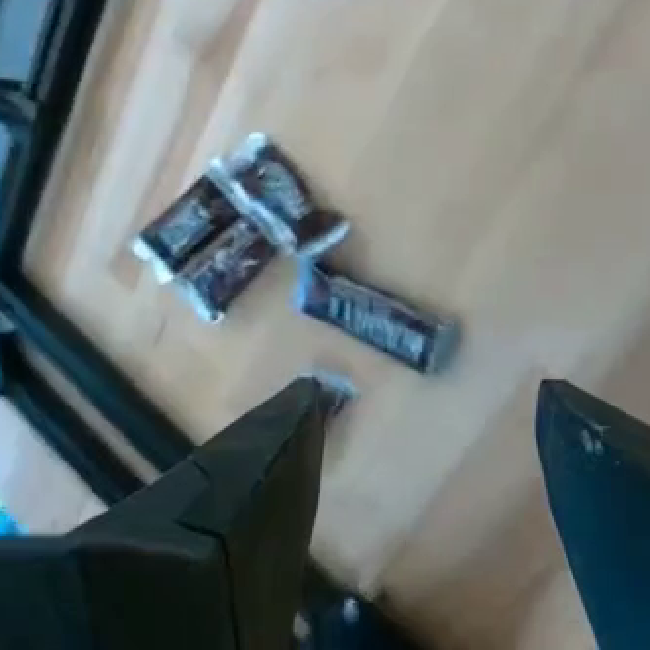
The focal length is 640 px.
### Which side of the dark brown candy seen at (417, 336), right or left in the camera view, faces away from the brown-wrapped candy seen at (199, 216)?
right

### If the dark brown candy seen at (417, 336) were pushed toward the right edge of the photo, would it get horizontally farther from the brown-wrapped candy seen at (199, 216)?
yes

